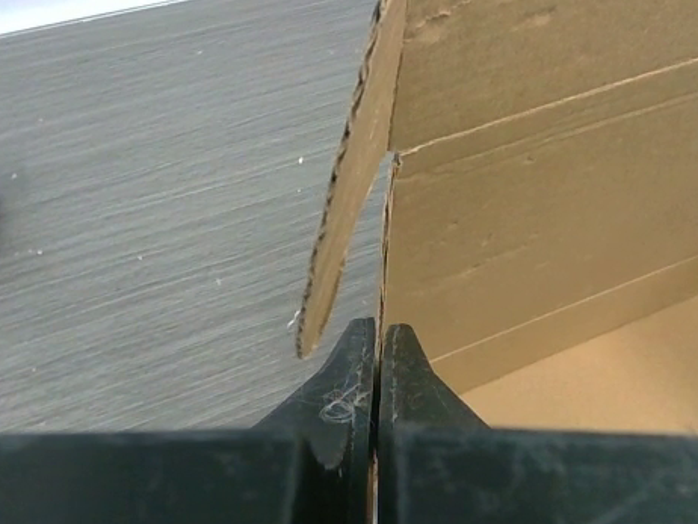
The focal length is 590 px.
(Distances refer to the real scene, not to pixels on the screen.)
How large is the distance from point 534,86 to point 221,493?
0.409 feet

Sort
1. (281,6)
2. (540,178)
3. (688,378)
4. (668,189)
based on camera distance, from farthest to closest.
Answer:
(281,6) > (688,378) > (668,189) > (540,178)

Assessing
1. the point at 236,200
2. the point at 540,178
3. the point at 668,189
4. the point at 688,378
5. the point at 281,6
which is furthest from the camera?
the point at 281,6

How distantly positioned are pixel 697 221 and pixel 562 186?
12.0 cm

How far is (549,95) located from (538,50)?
1.8cm

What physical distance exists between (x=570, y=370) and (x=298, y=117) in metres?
0.27

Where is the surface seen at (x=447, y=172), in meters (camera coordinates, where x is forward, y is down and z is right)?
(0.150, -0.023, 0.025)

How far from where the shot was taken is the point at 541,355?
345mm

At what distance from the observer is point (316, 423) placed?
84mm

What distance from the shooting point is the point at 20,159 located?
0.44 metres

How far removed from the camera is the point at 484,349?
0.956 feet

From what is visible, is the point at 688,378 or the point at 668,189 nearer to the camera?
the point at 668,189

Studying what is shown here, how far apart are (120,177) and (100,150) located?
31 millimetres

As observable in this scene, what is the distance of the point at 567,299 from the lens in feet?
0.92

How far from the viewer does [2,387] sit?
348mm

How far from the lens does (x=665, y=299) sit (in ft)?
1.15

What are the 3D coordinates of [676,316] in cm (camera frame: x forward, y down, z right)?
(36.5, 3.5, 20.9)

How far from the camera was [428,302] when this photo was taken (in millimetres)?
215

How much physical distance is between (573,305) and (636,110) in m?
0.15

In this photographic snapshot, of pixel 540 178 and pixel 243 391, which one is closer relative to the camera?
pixel 540 178

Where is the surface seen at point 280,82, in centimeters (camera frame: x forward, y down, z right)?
(47.9, -14.5, -5.5)

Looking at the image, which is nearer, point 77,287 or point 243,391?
point 243,391

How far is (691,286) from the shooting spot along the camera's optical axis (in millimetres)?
348
